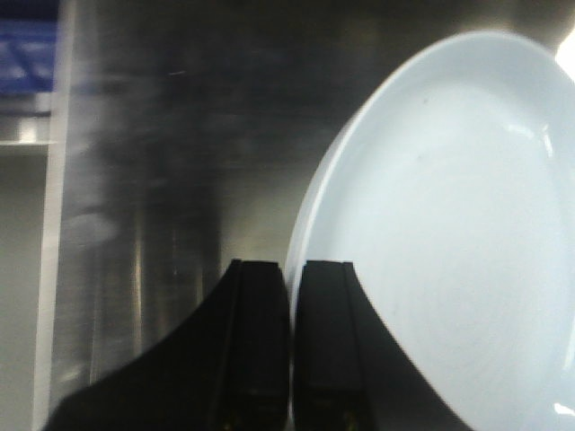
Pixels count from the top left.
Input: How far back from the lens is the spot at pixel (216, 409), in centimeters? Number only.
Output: 6.1
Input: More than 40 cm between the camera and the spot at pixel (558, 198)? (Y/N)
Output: N
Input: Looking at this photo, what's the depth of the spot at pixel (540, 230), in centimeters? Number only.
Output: 18.4
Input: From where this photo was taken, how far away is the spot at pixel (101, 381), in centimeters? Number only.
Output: 6.8
